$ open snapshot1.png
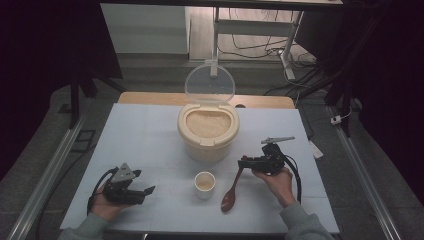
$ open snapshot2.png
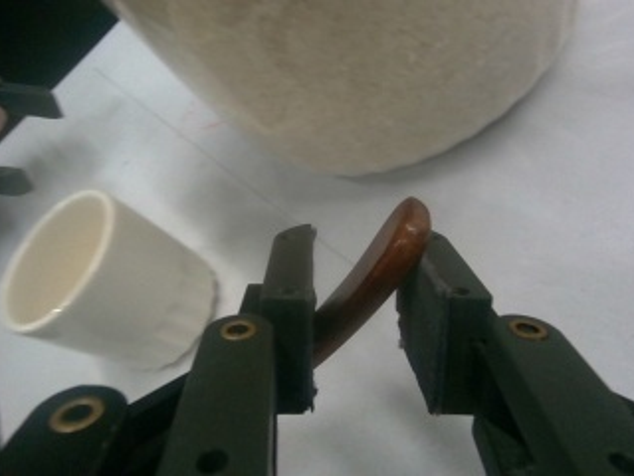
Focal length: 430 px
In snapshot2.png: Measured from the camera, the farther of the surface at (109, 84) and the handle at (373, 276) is the surface at (109, 84).
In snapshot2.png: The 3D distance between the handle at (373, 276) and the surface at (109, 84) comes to 42.0 cm.
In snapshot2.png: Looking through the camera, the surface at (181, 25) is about 12.6 cm away.
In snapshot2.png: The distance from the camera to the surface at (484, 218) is 16.5 cm.
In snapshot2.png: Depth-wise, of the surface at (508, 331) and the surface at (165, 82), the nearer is the surface at (508, 331).
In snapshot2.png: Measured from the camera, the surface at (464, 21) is 12.5 cm away.
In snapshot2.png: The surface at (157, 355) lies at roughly 19.2 cm from the camera.
